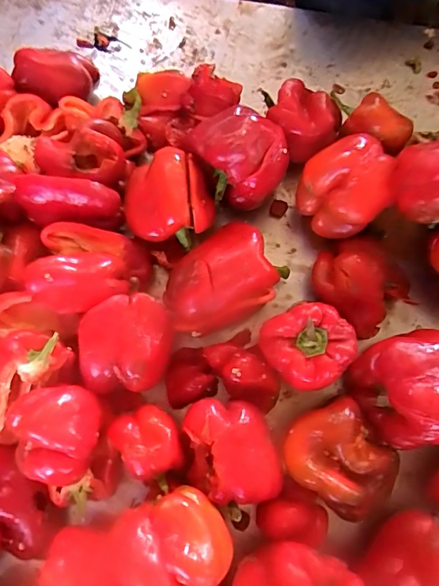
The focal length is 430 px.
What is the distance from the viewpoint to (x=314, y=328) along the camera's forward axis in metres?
0.415

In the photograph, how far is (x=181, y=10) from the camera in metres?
0.633

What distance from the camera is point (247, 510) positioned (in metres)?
0.475

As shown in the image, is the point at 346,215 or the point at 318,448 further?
the point at 346,215

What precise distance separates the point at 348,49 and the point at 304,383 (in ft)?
1.658

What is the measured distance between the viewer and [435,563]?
383mm

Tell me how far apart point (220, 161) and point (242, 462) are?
0.316 meters

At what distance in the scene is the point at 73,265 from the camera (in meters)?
0.435

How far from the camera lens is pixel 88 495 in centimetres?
44.8

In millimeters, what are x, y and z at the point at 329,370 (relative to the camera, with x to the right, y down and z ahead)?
(109, 76, 421)

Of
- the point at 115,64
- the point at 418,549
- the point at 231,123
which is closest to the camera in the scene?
the point at 418,549

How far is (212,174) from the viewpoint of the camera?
0.490 meters

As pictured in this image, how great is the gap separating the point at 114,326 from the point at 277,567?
0.890 feet

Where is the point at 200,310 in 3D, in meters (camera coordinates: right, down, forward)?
(-0.020, 0.018, 0.445)

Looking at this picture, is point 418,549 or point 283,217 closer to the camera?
point 418,549

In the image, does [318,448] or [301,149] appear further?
[301,149]

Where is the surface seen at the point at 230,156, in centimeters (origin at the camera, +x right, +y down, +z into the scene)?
(1.3, -15.1, 47.0)

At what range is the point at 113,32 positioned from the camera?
62.4cm

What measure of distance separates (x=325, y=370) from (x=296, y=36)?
48.6 cm

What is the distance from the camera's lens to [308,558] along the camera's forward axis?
0.390m

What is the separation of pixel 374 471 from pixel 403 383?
0.292ft

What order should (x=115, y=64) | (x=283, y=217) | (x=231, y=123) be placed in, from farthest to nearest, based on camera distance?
(x=115, y=64) > (x=283, y=217) > (x=231, y=123)

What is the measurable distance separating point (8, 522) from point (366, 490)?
36.1cm
